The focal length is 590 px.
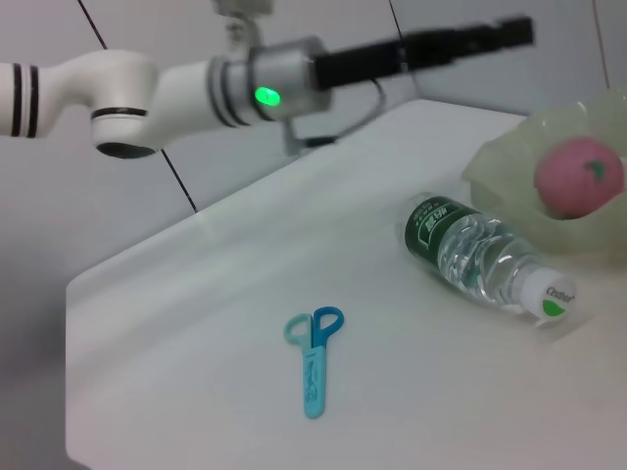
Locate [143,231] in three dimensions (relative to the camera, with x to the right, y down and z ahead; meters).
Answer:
(-0.258, -0.007, 0.871)

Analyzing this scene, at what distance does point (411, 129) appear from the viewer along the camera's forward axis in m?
0.85

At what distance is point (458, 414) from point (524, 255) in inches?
4.58

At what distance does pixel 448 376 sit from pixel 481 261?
0.08 metres

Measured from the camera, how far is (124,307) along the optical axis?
0.69 meters

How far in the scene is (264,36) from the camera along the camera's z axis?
2.769ft

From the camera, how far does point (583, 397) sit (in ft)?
1.16

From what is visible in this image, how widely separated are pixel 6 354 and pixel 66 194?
9.64 inches

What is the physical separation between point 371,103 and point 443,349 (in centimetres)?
58.7

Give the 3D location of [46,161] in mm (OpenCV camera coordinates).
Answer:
(-359, -99, 786)

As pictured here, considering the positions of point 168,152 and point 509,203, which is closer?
point 509,203

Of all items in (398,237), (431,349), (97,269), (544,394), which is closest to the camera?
(544,394)

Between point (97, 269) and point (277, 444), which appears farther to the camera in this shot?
point (97, 269)

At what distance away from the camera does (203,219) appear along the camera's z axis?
2.791ft

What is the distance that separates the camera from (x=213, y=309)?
0.61 metres

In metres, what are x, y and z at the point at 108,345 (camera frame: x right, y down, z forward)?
(-0.223, 0.115, 0.630)

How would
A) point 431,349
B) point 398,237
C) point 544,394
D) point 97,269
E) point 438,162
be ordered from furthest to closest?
point 97,269 > point 438,162 > point 398,237 > point 431,349 > point 544,394

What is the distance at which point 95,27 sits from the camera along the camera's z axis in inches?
30.30

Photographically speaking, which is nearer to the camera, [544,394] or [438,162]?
[544,394]

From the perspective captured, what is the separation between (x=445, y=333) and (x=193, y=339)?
0.25 metres

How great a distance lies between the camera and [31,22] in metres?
0.74

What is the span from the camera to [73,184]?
0.81 meters

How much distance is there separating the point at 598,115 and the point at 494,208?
0.478ft
